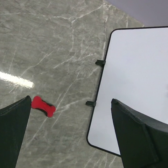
- sideways move needed to align with the board seen at (x=136, y=77)?
- right 193 mm
- Give me the side offset to the marble seen at (x=70, y=101), measured from the fingertips.
- left 15 mm
- Tell me how much farther the gripper must advance to line up with the board seen at (x=136, y=77).
- roughly 215 mm
- How much reach is still needed along the approach axis to get level with the marble seen at (x=70, y=101)?
- roughly 165 mm
